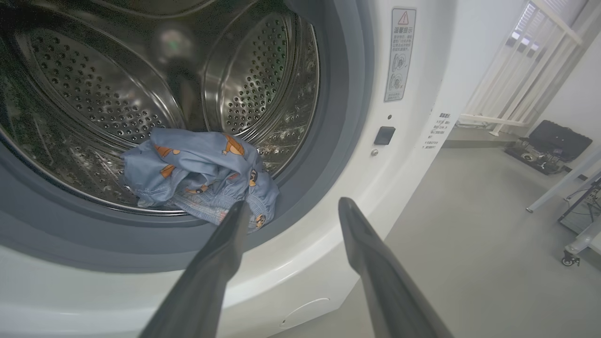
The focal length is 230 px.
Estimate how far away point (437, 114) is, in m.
0.248
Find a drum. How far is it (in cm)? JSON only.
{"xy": [93, 84], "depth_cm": 40.5}
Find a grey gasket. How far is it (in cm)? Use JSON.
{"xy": [347, 93], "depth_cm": 20.9}
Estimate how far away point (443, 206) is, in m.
1.028
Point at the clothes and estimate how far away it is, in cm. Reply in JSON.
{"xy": [197, 173], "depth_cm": 27.3}
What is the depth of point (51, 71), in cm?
36.7
